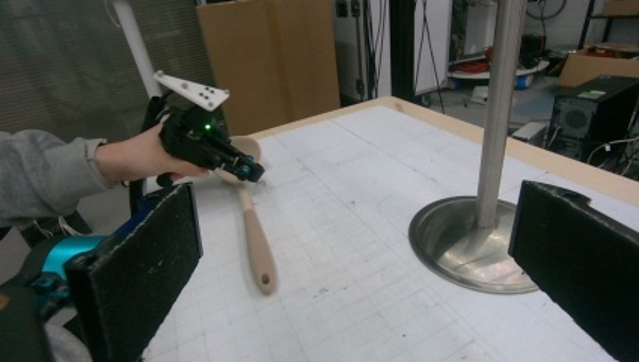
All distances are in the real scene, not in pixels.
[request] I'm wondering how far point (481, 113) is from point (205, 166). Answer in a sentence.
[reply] The Euclidean distance from point (205, 166) to point (481, 113) measures 106.1 inches.
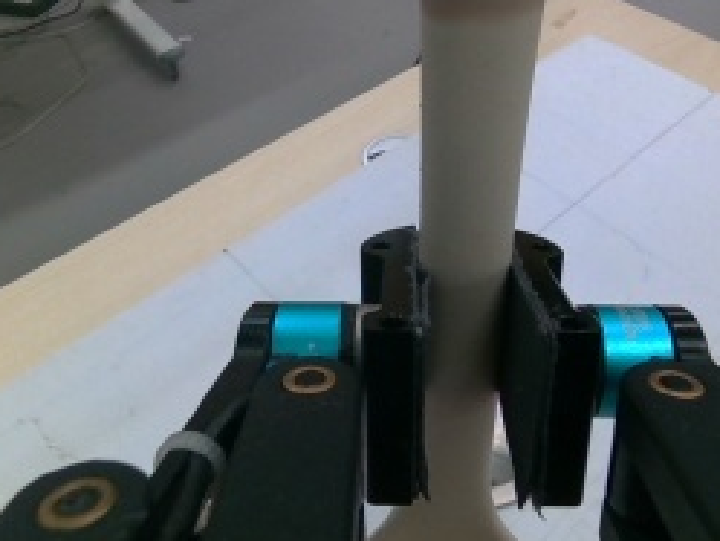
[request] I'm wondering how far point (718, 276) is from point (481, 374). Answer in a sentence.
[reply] The Euclidean distance from point (481, 374) to point (718, 276) measures 13.8 inches.
